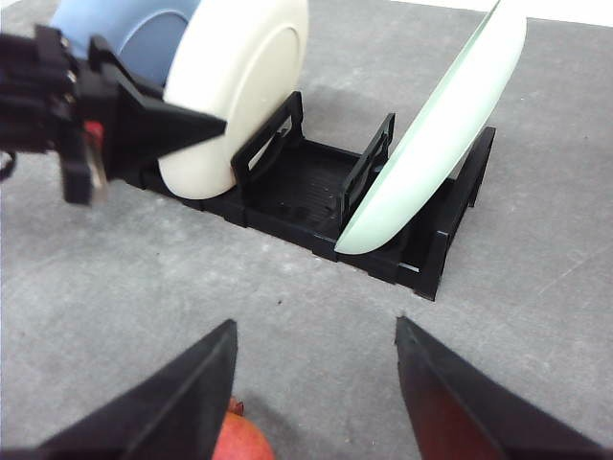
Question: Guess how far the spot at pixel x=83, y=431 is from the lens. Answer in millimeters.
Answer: Around 71 mm.

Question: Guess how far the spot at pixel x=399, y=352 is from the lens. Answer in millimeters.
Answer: Around 117 mm.

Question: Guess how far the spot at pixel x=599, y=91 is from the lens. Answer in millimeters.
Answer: Around 482 mm.

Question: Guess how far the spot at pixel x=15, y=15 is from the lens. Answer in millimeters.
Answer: Around 776 mm.

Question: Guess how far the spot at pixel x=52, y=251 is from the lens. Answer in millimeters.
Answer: Around 401 mm.

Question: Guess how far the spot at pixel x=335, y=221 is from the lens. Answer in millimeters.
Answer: Around 367 mm.

